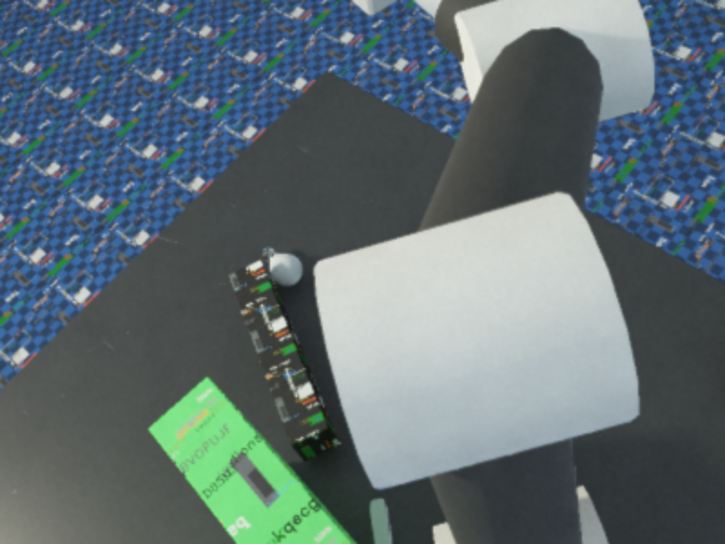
Question: So which is further, the plug near 383,534 or the bulb near 283,267?
Answer: In this photo, of the plug near 383,534 and the bulb near 283,267, the more distant one is the bulb.

Question: Which is the far one, the box near 283,363 or the spot at 368,294?
Answer: Of the two, the box near 283,363 and the spot at 368,294, the farther is the box near 283,363.

Question: how far away is the spot at 191,320 from the camera in this shot
Answer: The estimated depth of the spot at 191,320 from the camera is 0.858 meters.

Question: What's the distance between the spot at 33,120 and the box near 283,363?
Answer: The segment joining the spot at 33,120 and the box near 283,363 has a length of 1.747 meters.

Question: So how far is the bulb near 283,267 from the plug near 383,534?
Answer: The 3D distance between the bulb near 283,267 and the plug near 383,534 comes to 0.271 meters.

Question: Tell me the distance between the camera and the spot at 664,37.
Answer: The spot at 664,37 sits 1.944 meters from the camera.

Question: Which one's nearer, the spot at 454,479 or the spot at 24,461?
Answer: Between the spot at 454,479 and the spot at 24,461, the one closer to the camera is the spot at 454,479.

Question: Along the viewing direction, how far away is the spot at 33,120?
Answer: Measured from the camera, the spot at 33,120 is 2.233 meters away.

